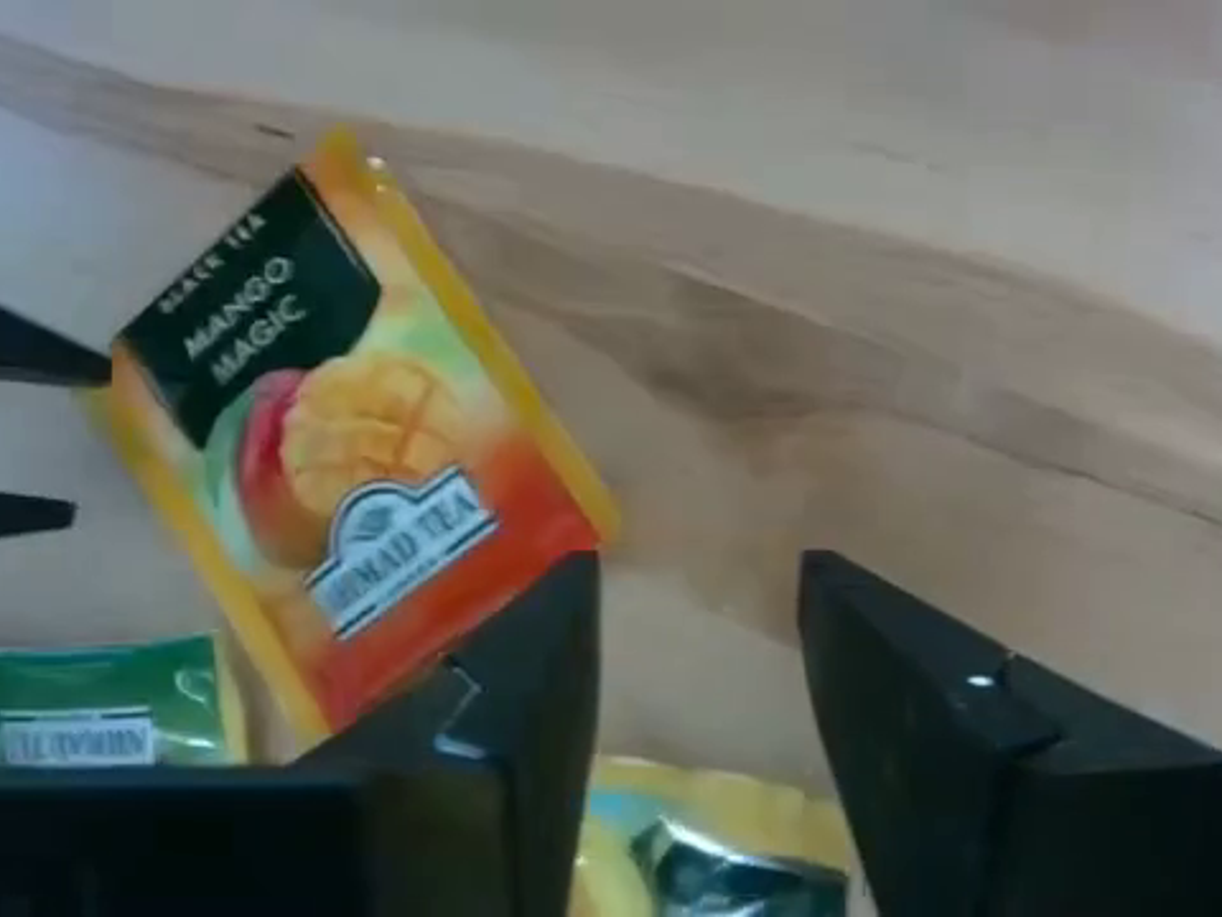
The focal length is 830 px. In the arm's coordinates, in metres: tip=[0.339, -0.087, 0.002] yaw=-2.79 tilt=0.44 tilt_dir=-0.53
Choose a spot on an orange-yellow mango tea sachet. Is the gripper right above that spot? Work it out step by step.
Orange-yellow mango tea sachet: pixel (372, 485)
Spot straight below the gripper: (729, 578)
Gap right in the image: about -0.054 m
Gap up in the image: about 0.012 m
Image right, in the arm's axes = (cos(yaw), sin(yaw)) = (cos(-2.79), sin(-2.79)) = (-0.939, -0.344)
Image up, in the arm's axes = (-sin(yaw), cos(yaw)) = (0.344, -0.939)
Move = gap right * image right + gap up * image up = -0.054 * (-0.939, -0.344) + 0.012 * (0.344, -0.939) = (0.055, 0.007) m
Goal = tip + move = (0.339, -0.087) + (0.055, 0.007) = (0.394, -0.080) m
Length of the move = sqrt(0.055^2 + 0.007^2) = 0.055 m
Lined up (within 0.02 m)? 0.055 >= 0.02, so no
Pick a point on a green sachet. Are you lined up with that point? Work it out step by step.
Green sachet: pixel (95, 704)
Spot straight below the gripper: (729, 578)
Gap right in the image: about -0.108 m
Gap up in the image: about -0.027 m
Image right, in the arm's axes = (cos(yaw), sin(yaw)) = (cos(-2.79), sin(-2.79)) = (-0.939, -0.344)
Image up, in the arm's axes = (-sin(yaw), cos(yaw)) = (0.344, -0.939)
Move = gap right * image right + gap up * image up = -0.108 * (-0.939, -0.344) + (-0.027) * (0.344, -0.939) = (0.092, 0.063) m
Goal = tip + move = (0.339, -0.087) + (0.092, 0.063) = (0.431, -0.024) m
Length of the move = sqrt(0.092^2 + 0.063^2) = 0.112 m
Lined up (within 0.02 m)? 0.112 >= 0.02, so no
